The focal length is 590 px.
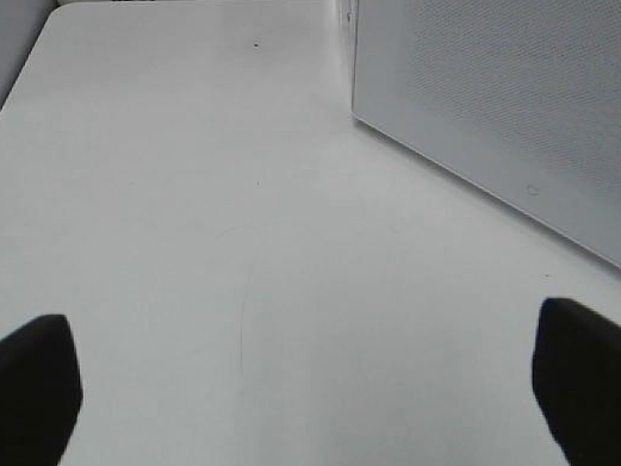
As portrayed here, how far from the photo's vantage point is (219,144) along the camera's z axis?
20.94 inches

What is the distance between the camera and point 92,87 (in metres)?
0.593

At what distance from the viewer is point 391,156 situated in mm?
513

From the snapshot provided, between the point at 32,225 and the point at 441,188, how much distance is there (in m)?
0.332

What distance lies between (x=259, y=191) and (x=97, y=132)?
175mm

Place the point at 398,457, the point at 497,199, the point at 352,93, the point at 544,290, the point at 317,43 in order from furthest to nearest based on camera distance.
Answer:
1. the point at 317,43
2. the point at 352,93
3. the point at 497,199
4. the point at 544,290
5. the point at 398,457

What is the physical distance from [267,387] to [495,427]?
0.460 feet

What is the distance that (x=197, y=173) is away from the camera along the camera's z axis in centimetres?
50.8

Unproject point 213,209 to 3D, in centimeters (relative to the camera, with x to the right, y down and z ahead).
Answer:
(-7.9, -2.0, 48.0)

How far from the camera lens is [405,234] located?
457 millimetres

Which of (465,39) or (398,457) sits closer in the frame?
(398,457)

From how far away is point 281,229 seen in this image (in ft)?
1.520

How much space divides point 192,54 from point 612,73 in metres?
0.431

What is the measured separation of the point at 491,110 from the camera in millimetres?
404

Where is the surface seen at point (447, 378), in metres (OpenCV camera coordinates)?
(0.087, 0.093, 0.379)

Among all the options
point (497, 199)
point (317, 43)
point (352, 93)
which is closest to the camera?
point (497, 199)

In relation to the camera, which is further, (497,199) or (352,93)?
(352,93)

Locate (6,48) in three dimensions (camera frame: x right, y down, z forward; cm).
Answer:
(-31.6, -19.2, 61.2)

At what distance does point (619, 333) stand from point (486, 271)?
1.105 feet

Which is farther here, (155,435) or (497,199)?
(497,199)

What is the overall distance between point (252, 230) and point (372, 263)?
9.9 cm

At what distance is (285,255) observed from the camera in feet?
1.465

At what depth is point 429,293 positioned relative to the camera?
0.421m
